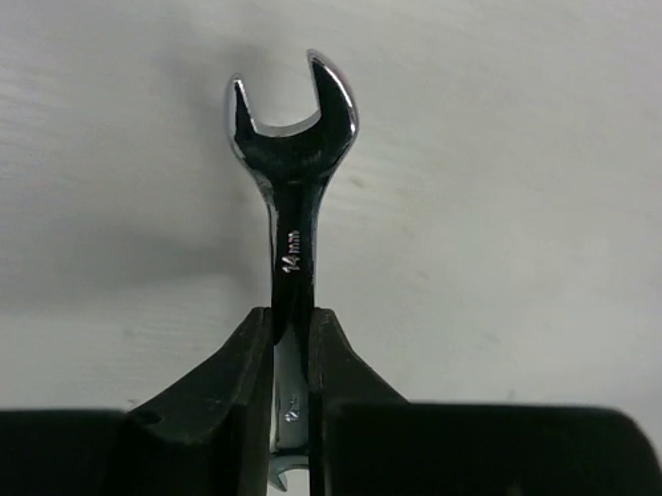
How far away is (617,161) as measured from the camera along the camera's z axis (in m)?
0.194

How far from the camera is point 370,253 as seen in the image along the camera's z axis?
0.176 meters

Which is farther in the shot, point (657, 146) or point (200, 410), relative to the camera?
point (657, 146)

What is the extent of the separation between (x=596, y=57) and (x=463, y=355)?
0.120 m

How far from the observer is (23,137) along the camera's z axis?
0.125 meters

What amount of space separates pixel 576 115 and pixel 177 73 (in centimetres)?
13.0

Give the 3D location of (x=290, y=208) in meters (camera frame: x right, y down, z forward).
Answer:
(-0.010, -0.009, 0.124)

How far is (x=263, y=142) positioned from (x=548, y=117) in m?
0.106

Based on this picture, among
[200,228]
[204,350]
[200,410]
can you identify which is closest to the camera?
[200,410]

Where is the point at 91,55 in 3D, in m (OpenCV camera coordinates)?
(-0.057, -0.046, 0.121)

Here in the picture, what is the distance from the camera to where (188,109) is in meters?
0.134

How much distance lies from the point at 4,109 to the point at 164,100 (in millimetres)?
37

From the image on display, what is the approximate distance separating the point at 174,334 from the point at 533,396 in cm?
17.4

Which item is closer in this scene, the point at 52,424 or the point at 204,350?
the point at 52,424

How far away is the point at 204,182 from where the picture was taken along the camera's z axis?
14.5cm

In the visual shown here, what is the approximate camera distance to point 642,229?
0.708 feet

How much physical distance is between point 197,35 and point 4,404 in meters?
0.127

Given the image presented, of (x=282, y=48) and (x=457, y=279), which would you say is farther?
(x=457, y=279)

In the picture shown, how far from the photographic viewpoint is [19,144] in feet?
0.410

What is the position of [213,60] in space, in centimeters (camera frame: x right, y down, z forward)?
(-3.0, -4.7, 13.1)

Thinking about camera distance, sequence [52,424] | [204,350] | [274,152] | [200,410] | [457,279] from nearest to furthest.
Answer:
[52,424] < [200,410] < [274,152] < [204,350] < [457,279]

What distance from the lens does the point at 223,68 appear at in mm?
133

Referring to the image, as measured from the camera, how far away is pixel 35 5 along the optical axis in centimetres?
11.4
